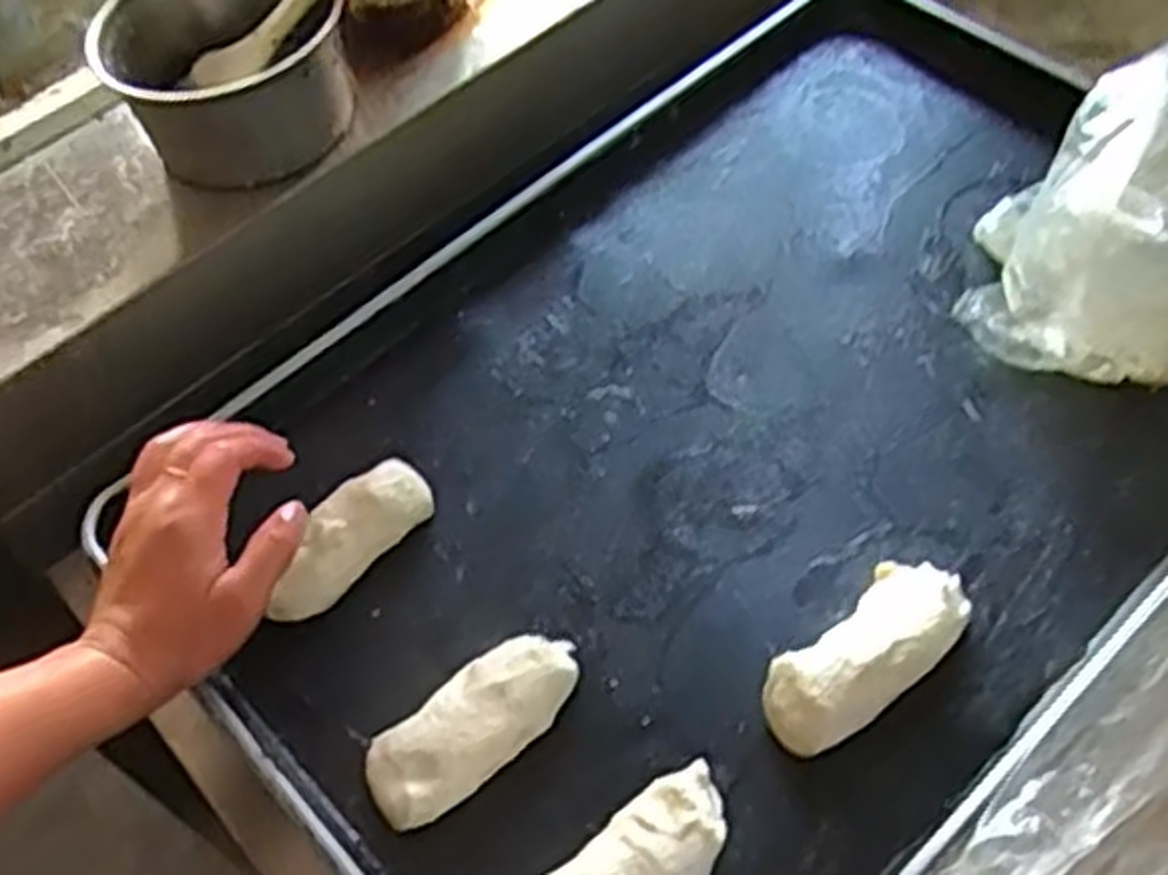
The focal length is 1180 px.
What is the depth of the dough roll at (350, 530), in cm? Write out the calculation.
Opposite edges: (265, 616), (422, 475)
Real size ≈ 10.2 cm
Size in pixels = sqrt((422 - 265)^2 + (616 - 475)^2) = 211 px
Depth = focal length * real size / size in pixels = 1180 * 10.2 / 211 = 57.0 cm
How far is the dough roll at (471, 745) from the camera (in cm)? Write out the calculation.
Opposite edges: (375, 803), (574, 647)
Real size ≈ 11.1 cm
Size in pixels = sqrt((574 - 375)^2 + (803 - 647)^2) = 253 px
Depth = focal length * real size / size in pixels = 1180 * 11.1 / 253 = 51.8 cm
